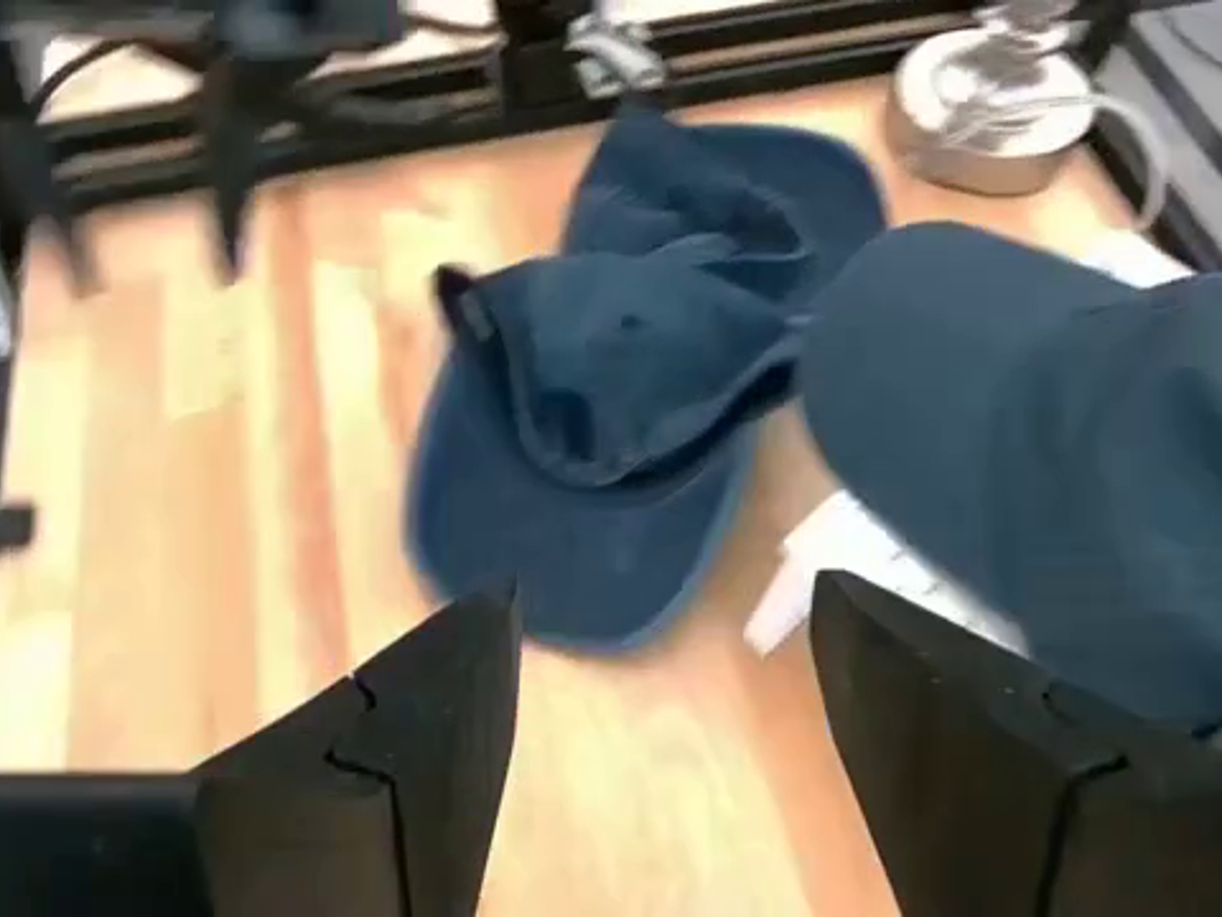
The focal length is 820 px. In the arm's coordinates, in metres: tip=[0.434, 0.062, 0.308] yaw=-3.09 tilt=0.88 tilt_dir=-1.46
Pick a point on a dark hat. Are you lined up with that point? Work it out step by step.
Dark hat: pixel (1144, 459)
Going straight down, the gripper lands at: (648, 841)
Gap right in the image ~ 0.141 m
Gap up in the image ~ 0.078 m
Image right, in the arm's axes = (cos(yaw), sin(yaw)) = (cos(-3.09), sin(-3.09)) = (-0.999, -0.052)
Image up, in the arm's axes = (-sin(yaw), cos(yaw)) = (0.052, -0.999)
Move = gap right * image right + gap up * image up = 0.141 * (-0.999, -0.052) + 0.078 * (0.052, -0.999) = (-0.137, -0.085) m
New position = tip + move = (0.434, 0.062) + (-0.137, -0.085) = (0.297, -0.023) m
Distance to move = sqrt((-0.137)**2 + (-0.085)**2) = 0.161 m
Lined up (within 0.02 m)? 0.161 >= 0.02, so no
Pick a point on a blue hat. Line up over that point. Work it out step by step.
Blue hat: pixel (632, 436)
Going straight down, the gripper lands at: (648, 841)
Gap right in the image ~ -0.002 m
Gap up in the image ~ 0.195 m
Image right, in the arm's axes = (cos(yaw), sin(yaw)) = (cos(-3.09), sin(-3.09)) = (-0.999, -0.052)
Image up, in the arm's axes = (-sin(yaw), cos(yaw)) = (0.052, -0.999)
Move = gap right * image right + gap up * image up = -0.002 * (-0.999, -0.052) + 0.195 * (0.052, -0.999) = (0.012, -0.195) m
New position = tip + move = (0.434, 0.062) + (0.012, -0.195) = (0.446, -0.133) m
Distance to move = sqrt(0.012**2 + (-0.195)**2) = 0.195 m
Lined up before moving (within 0.02 m)? 0.195 >= 0.02, so no
